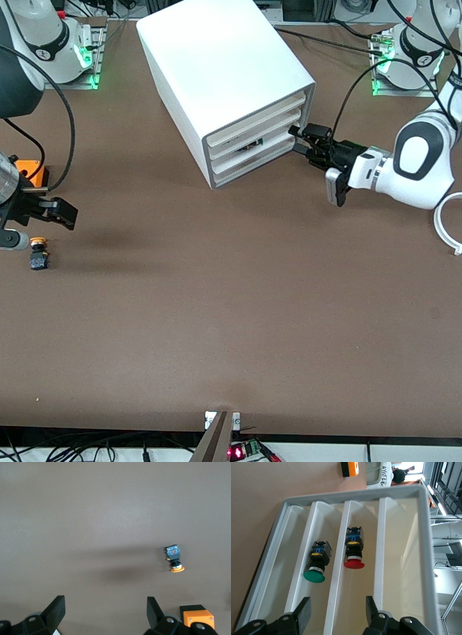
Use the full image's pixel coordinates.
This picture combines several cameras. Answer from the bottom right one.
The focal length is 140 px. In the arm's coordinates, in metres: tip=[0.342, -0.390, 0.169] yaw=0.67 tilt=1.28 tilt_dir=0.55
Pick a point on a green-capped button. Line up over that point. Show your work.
Green-capped button: at (318, 565)
Where the gripper would land: (232, 585)
Error right in the picture ≈ 0.069 m
Error up in the picture ≈ 0.021 m
Picture right, in the arm's axes = (cos(yaw), sin(yaw)) = (cos(0.67), sin(0.67)) = (0.784, 0.621)
Picture up, in the arm's axes = (-sin(yaw), cos(yaw)) = (-0.621, 0.784)
Move = error right * picture right + error up * picture up = 0.069 * (0.784, 0.621) + 0.021 * (-0.621, 0.784) = (0.041, 0.059) m
Target = tip + move = (0.342, -0.390) + (0.041, 0.059) = (0.383, -0.331) m
Distance to move = sqrt(0.041^2 + 0.059^2) = 0.072 m
Lined up already (within 0.02 m)? 0.072 >= 0.02, so no
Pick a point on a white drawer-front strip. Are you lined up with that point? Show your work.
White drawer-front strip: at (334, 581)
Where the gripper would land: (232, 585)
Error right in the picture ≈ 0.042 m
Error up in the picture ≈ 0.006 m
Picture right, in the arm's axes = (cos(yaw), sin(yaw)) = (cos(0.67), sin(0.67)) = (0.784, 0.621)
Picture up, in the arm's axes = (-sin(yaw), cos(yaw)) = (-0.621, 0.784)
Move = error right * picture right + error up * picture up = 0.042 * (0.784, 0.621) + 0.006 * (-0.621, 0.784) = (0.029, 0.031) m
Target = tip + move = (0.342, -0.390) + (0.029, 0.031) = (0.371, -0.359) m
Distance to move = sqrt(0.029^2 + 0.031^2) = 0.042 m
Lined up (within 0.02 m)? 0.042 >= 0.02, so no
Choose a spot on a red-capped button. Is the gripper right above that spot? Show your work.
Red-capped button: at (353, 552)
Where the gripper would land: (232, 585)
Error right in the picture ≈ 0.088 m
Error up in the picture ≈ 0.043 m
Picture right, in the arm's axes = (cos(yaw), sin(yaw)) = (cos(0.67), sin(0.67)) = (0.784, 0.621)
Picture up, in the arm's axes = (-sin(yaw), cos(yaw)) = (-0.621, 0.784)
Move = error right * picture right + error up * picture up = 0.088 * (0.784, 0.621) + 0.043 * (-0.621, 0.784) = (0.042, 0.088) m
Target = tip + move = (0.342, -0.390) + (0.042, 0.088) = (0.384, -0.302) m
Distance to move = sqrt(0.042^2 + 0.088^2) = 0.098 m
Lined up (within 0.02 m)? 0.098 >= 0.02, so no
